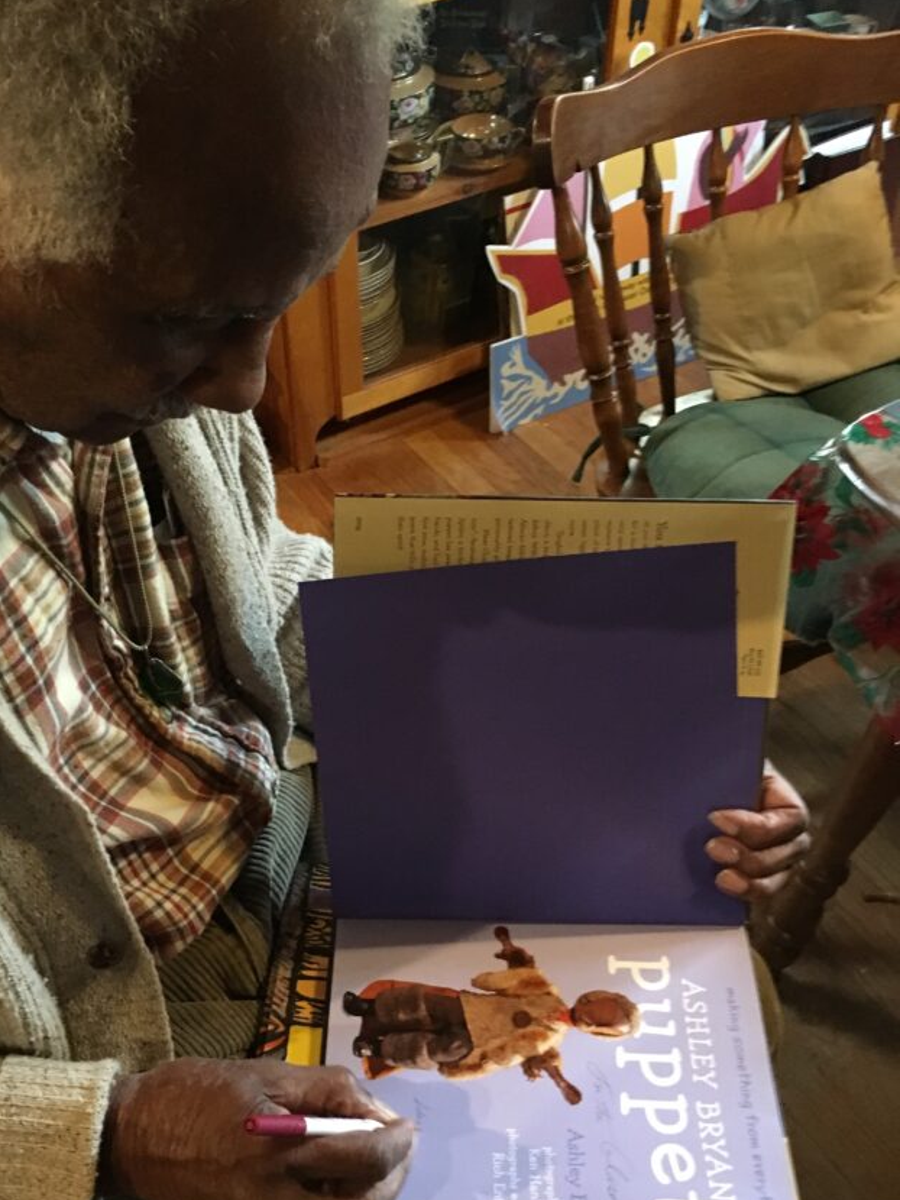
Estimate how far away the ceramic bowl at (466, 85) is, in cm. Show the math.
Opposite edges: (435, 85), (506, 85)
Physical span ≈ 12.3 cm
Apparent span = 506 - 435 = 71 px
Focal length ≈ 1160 px
Distance from the camera = focal length · physical span / apparent span = 1160 · 12.3 / 71 = 201.0 cm
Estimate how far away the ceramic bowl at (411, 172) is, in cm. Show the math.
Opposite edges: (383, 168), (441, 168)
Physical span ≈ 9.7 cm
Apparent span = 441 - 383 = 58 px
Distance from the camera = focal length · physical span / apparent span = 1160 · 9.7 / 58 = 194.0 cm
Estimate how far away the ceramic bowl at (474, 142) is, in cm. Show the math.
Opposite edges: (436, 138), (522, 138)
Physical span ≈ 14.9 cm
Apparent span = 522 - 436 = 86 px
Distance from the camera = focal length · physical span / apparent span = 1160 · 14.9 / 86 = 201.0 cm
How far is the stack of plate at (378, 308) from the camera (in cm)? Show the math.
Opposite edges: (377, 240), (383, 373)
Physical span ≈ 24.1 cm
Apparent span = √((383 - 377)² + (373 - 240)²) = 133 px
Distance from the camera = focal length · physical span / apparent span = 1160 · 24.1 / 133 = 210.2 cm
